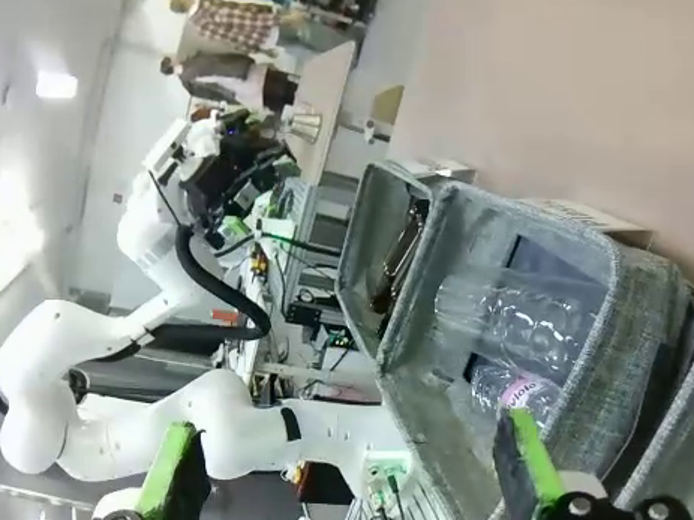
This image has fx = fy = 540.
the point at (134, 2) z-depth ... 471.2 centimetres.
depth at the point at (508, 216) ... 53.5 centimetres.
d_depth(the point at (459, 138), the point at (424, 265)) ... 15.9 centimetres.
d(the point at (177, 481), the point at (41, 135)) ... 433.4 centimetres.
